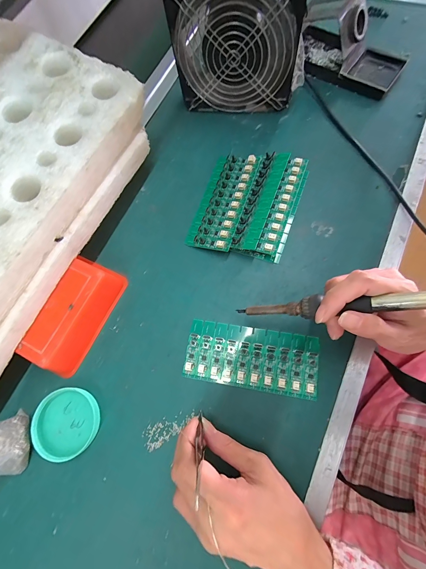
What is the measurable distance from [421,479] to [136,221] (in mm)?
429

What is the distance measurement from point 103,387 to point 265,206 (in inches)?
10.88

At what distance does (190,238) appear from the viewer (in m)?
0.331

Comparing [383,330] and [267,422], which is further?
[267,422]

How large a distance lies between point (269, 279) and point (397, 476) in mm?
284

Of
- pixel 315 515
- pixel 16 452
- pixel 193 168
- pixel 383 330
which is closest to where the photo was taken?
pixel 383 330

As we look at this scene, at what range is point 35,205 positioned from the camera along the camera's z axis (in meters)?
0.242

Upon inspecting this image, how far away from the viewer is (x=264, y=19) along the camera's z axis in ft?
0.919

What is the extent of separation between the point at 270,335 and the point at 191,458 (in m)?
0.142

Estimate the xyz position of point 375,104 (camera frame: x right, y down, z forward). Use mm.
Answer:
(226, -250, 366)

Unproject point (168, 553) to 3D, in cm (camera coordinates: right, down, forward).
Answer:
(-4.0, 24.1, 23.6)

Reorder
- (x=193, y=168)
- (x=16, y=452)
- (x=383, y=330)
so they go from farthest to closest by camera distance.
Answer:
(x=193, y=168)
(x=16, y=452)
(x=383, y=330)

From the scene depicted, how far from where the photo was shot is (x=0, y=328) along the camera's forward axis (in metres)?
0.245

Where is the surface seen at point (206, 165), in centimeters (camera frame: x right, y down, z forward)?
(-0.8, -16.6, 36.7)

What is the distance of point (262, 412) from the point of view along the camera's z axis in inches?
10.57

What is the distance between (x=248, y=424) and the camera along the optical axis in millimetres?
267

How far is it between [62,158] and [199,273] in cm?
18.2

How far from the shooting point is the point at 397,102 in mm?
363

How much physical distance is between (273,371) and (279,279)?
0.103 m

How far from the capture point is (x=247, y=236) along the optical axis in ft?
1.005

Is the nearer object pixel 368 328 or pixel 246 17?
pixel 368 328

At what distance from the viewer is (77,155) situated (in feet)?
0.843

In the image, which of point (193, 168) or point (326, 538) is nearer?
point (326, 538)
